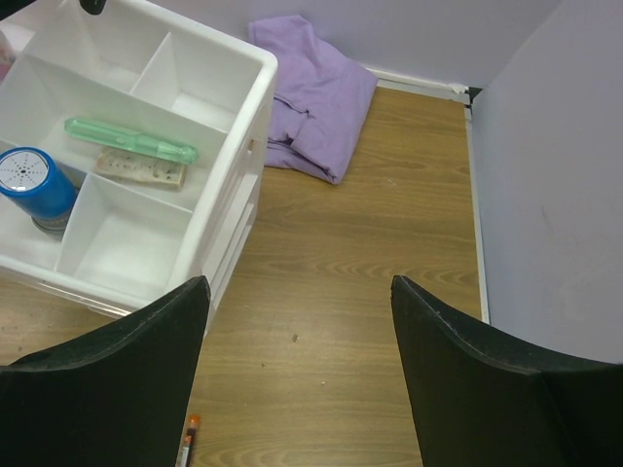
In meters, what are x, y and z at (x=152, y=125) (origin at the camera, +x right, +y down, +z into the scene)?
(-0.100, -0.068, 0.235)

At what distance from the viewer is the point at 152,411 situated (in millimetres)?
99

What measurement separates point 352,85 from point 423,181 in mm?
169

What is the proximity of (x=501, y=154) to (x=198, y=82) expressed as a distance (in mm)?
475

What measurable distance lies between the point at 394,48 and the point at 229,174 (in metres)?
0.455

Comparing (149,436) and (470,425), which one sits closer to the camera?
(470,425)

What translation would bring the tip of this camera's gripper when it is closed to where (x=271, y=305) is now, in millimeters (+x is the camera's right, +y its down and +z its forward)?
(-45, 63, 301)

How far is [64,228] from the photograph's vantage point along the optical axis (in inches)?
8.68

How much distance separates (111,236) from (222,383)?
0.776 ft

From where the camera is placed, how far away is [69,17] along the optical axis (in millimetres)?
237

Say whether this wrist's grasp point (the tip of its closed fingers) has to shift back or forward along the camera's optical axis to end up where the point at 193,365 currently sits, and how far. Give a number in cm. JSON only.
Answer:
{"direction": "back", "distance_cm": 1.8}

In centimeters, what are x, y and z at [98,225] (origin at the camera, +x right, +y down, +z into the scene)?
(-13.5, -0.6, 23.7)

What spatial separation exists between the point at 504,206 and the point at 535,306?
0.497 ft

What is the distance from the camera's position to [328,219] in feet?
1.640

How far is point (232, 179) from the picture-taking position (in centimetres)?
24.5

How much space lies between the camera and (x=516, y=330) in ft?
1.644

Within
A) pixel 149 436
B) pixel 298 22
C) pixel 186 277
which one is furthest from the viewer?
pixel 298 22

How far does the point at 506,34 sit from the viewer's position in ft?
1.752

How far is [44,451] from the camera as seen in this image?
0.207 feet

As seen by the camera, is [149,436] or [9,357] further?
[9,357]

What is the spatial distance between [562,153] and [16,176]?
53.1cm

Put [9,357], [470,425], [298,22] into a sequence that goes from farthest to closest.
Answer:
[298,22]
[9,357]
[470,425]

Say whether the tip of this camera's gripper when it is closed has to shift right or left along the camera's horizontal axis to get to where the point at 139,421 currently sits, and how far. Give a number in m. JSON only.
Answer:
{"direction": "left", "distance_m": 0.036}

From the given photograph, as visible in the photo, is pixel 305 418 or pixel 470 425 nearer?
pixel 470 425

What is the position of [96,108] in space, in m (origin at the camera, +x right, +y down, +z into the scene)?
(-0.136, -0.080, 0.237)

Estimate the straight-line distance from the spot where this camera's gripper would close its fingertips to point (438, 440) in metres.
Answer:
0.073

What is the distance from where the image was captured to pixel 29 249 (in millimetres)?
229
